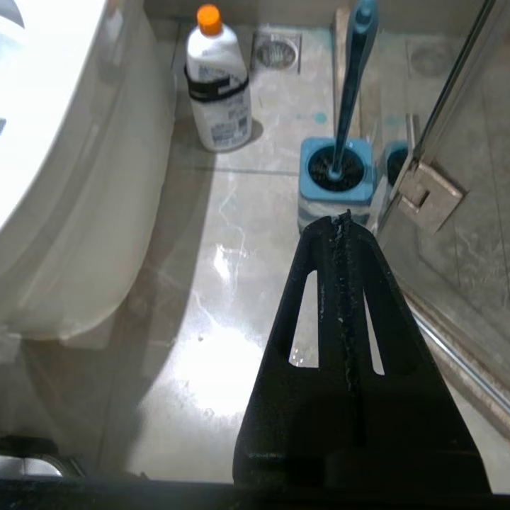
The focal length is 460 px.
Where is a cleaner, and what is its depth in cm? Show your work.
Position in the image: (214, 62)
Edges: (187, 82), (247, 72)
Size in the image = √((247 − 187)² + (82 − 72)²) = 61 px
Actual size ≈ 8.8 cm
Depth = focal length × actual size ÷ size in the image = 460 × 8.8 ÷ 61 = 66.4 cm
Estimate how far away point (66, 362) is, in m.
0.673
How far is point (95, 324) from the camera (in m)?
0.693
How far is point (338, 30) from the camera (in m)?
0.833
